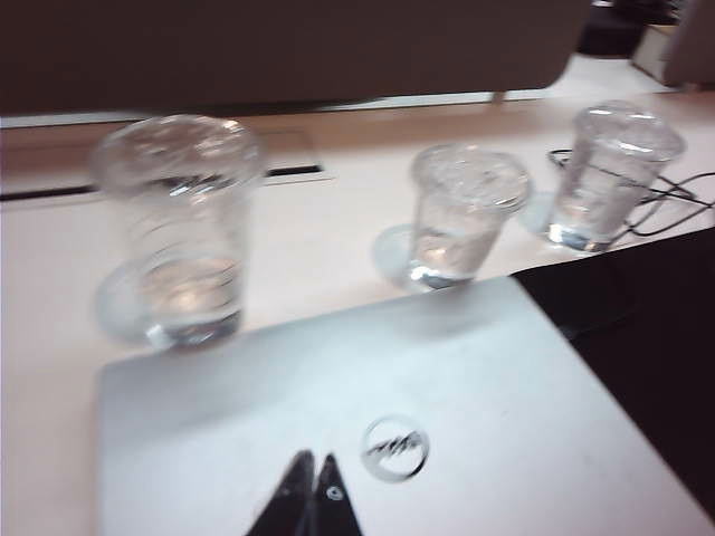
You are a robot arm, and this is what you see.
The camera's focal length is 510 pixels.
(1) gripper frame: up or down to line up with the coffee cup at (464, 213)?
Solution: down
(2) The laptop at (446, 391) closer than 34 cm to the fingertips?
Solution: yep
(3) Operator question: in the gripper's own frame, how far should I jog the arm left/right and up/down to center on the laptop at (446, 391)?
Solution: right: 6.1 cm / down: 16.1 cm
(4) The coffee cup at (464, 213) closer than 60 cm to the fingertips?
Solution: yep
